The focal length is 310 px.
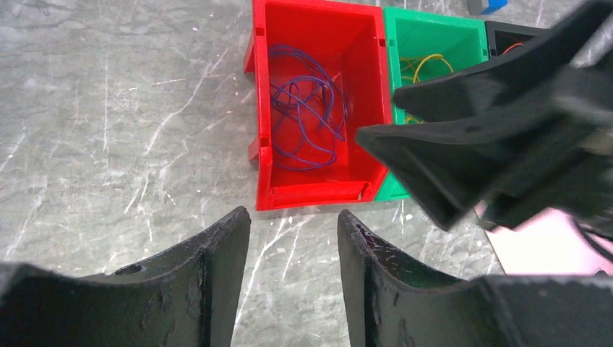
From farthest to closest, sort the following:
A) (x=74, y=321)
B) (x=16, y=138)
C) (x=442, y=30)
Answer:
(x=442, y=30)
(x=16, y=138)
(x=74, y=321)

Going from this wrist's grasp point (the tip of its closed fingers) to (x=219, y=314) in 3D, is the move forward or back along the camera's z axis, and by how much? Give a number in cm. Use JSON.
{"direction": "back", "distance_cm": 5.4}

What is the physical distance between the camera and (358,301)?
89 millimetres

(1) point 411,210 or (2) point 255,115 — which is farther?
(1) point 411,210

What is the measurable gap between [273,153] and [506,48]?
0.291 metres

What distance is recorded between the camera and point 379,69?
0.280 meters

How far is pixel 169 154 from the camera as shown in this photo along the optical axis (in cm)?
29.4

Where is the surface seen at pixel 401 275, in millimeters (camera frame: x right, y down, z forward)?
(22, 23, 72)

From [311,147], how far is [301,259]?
12.0cm

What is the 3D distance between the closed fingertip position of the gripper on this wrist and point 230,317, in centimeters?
5.5

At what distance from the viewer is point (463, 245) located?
0.391 metres

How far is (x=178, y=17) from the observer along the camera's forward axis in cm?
30.4

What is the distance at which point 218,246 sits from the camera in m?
0.095

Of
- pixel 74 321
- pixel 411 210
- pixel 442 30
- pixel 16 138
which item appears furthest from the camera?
pixel 411 210

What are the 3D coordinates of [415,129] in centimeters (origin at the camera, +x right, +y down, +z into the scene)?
(5.8, -2.4, 16.4)

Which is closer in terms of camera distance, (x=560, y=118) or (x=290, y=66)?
(x=560, y=118)

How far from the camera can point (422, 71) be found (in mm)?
372

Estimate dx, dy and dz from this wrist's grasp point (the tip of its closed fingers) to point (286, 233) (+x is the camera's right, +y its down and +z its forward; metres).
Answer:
(-0.014, 0.043, 0.174)

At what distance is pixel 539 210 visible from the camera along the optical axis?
14.0cm

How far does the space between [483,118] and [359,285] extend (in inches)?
3.84

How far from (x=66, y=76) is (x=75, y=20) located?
5.3 centimetres

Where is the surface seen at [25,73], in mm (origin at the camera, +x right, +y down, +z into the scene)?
(-239, -87, 263)

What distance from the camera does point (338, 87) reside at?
0.349 meters

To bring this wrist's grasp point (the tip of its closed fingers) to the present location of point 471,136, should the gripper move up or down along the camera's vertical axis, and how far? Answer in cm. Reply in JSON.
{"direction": "up", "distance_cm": 3.4}

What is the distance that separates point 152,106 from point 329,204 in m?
0.202

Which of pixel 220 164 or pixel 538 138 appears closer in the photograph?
pixel 538 138

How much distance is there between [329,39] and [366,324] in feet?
0.965
